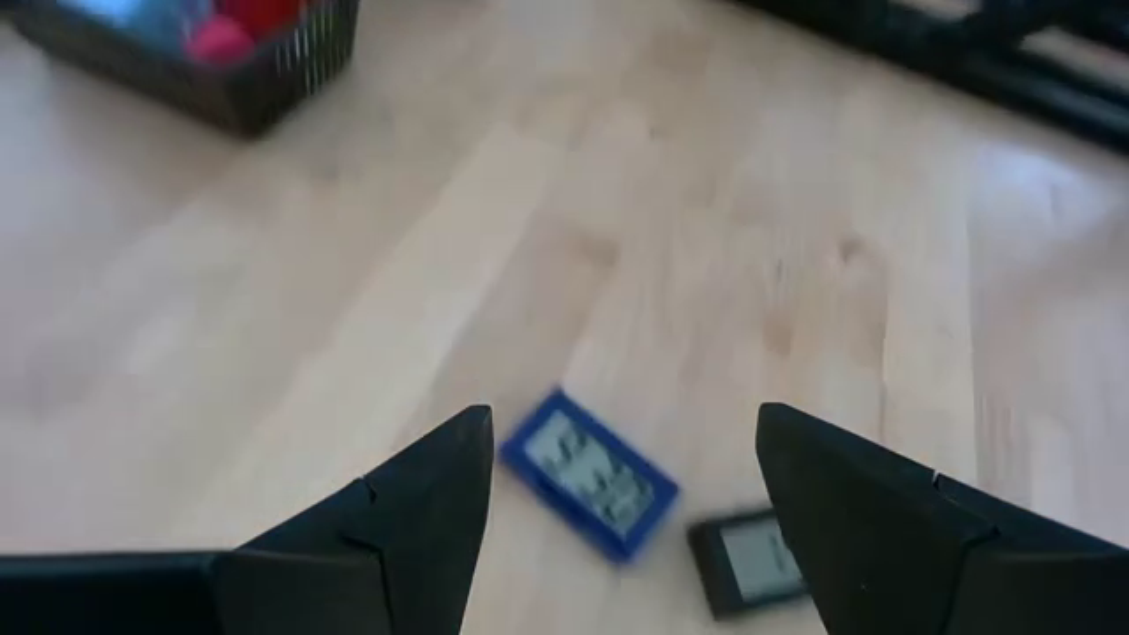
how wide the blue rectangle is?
Approximately 3.6 centimetres
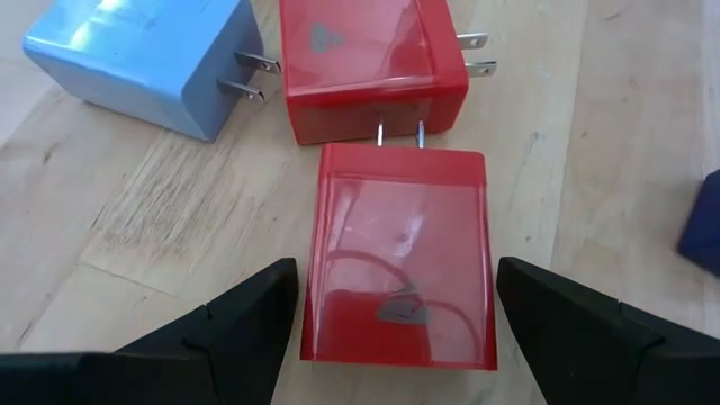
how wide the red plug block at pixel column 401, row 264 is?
Approximately 4.4 centimetres
